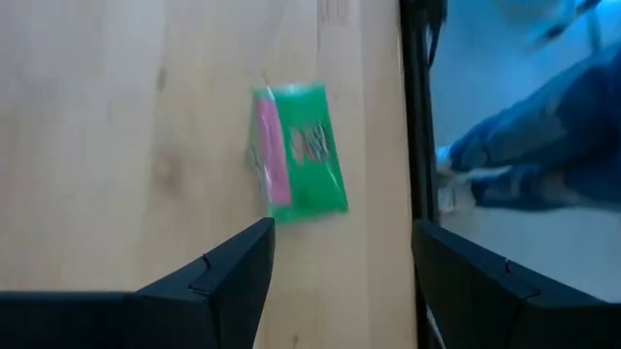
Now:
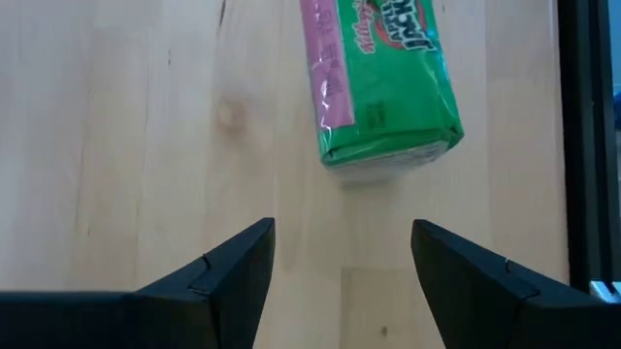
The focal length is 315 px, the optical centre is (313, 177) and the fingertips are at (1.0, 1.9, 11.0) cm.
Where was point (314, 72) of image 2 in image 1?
[266, 168]
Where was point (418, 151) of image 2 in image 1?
[323, 216]
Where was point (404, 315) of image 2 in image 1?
[310, 325]
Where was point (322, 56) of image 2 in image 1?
[271, 159]
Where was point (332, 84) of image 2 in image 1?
[277, 177]
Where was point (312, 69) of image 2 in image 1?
[264, 164]
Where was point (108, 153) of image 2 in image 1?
[36, 195]
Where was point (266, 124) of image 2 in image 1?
[198, 175]
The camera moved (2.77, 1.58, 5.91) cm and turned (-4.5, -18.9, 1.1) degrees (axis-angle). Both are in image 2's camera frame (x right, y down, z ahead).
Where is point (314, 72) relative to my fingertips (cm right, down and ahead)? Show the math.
Match in image 1: (266, 168)
Lens distortion: small
Without the rotation = (266, 168) rotated by (4.5, 18.9, -1.1) degrees = (371, 143)
Shift in y = 143 − 72 = 71 px
Pixels from centre = 143 − 177 = -34 px
Depth = (focal length × move down − pixels from centre × move ahead) ÷ shift = (315 × 1.58 − (-34) × 5.91) ÷ 71 = (497.7 − (-200.94)) ÷ 71 = 698.64 ÷ 71 = 9.8 cm
Right of the camera = (x − centre x) × depth ÷ focal length = (314 − 313) × 9.8 ÷ 315 = 0.0 cm
Down from the camera = (y − centre y) × depth ÷ focal length = (72 − 177) × 9.8 ÷ 315 = -3.3 cm
From the fingertips = (right, down, depth) − fingertips = (0.0, -3.3, 9.8) − (1.0, 1.9, 11.0) = (-1.0, -5.2, -1.2) cm
Between the fingers? no
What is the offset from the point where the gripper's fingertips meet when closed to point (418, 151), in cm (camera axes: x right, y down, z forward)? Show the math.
Match in image 1: (323, 216)
Lens distortion: small
Without the rotation = (323, 216) rotated by (4.5, 18.9, -1.1) degrees = (432, 191)
Shift in y = 191 − 151 = 40 px
Pixels from centre = 191 − 177 = 14 px
Depth = (focal length × move down − pixels from centre × move ahead) ÷ shift = (315 × 1.58 − 14 × 5.91) ÷ 40 = (497.7 − 82.74) ÷ 40 = 414.96 ÷ 40 = 10.4 cm
Right of the camera = (x − centre x) × depth ÷ focal length = (418 − 313) × 10.4 ÷ 315 = 3.5 cm
Down from the camera = (y − centre y) × depth ÷ focal length = (151 − 177) × 10.4 ÷ 315 = -0.9 cm
From the fingertips = (right, down, depth) − fingertips = (3.5, -0.9, 10.4) − (1.0, 1.9, 11.0) = (2.5, -2.8, -0.6) cm
Between the fingers? no
